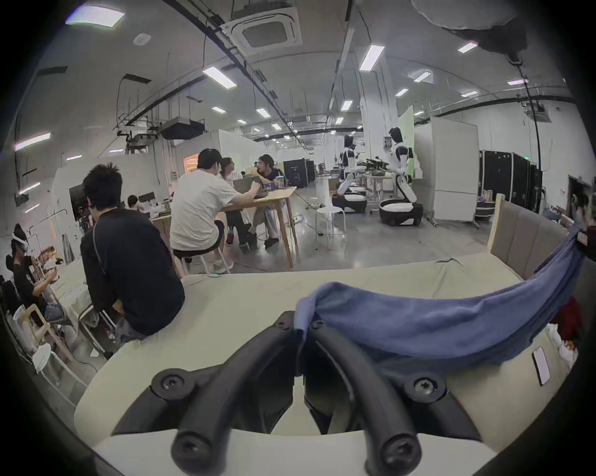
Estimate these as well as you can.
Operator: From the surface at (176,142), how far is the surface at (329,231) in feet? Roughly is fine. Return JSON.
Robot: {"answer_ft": 24}
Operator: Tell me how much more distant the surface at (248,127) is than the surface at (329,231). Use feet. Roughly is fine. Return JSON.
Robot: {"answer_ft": 13}
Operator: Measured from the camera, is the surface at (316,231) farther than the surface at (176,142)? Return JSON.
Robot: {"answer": false}
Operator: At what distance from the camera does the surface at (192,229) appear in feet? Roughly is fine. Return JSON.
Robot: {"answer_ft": 4}
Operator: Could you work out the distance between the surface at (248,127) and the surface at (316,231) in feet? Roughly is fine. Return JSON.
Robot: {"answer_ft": 22}
